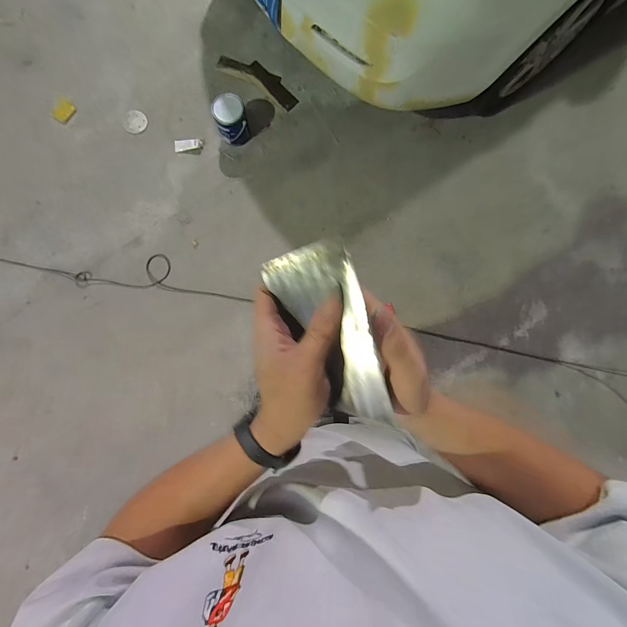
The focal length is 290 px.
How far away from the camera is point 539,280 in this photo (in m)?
1.45

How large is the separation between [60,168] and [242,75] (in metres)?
1.01

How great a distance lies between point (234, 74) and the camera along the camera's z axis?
1495mm

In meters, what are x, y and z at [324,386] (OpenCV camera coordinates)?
(0.008, 0.056, 0.225)

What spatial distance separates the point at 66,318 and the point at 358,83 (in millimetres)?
1564

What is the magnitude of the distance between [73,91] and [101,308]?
3.541ft

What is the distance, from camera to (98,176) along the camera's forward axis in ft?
4.75

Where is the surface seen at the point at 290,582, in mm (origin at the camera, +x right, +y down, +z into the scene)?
(-16, 181, 197)

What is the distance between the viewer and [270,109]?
146.1 centimetres

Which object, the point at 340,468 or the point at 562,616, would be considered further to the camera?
the point at 340,468

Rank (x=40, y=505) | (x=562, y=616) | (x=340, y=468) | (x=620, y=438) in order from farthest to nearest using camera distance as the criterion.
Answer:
(x=620, y=438), (x=40, y=505), (x=340, y=468), (x=562, y=616)

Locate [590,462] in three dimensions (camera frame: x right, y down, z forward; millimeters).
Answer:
(1318, 711, 1391)

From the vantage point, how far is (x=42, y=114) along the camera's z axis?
4.506 feet

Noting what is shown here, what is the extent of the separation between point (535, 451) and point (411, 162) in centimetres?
150.2

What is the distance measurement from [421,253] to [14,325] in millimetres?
1837

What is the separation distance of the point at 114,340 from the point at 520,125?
87.61 inches

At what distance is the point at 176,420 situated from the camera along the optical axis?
1.32m

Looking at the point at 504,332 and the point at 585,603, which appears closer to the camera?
the point at 585,603

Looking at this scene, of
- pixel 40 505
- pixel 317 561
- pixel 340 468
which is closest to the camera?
pixel 317 561

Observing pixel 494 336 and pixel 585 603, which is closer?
pixel 585 603

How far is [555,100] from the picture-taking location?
4.580 ft

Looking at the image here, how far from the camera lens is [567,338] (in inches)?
56.58

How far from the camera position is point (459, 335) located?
4.573 feet
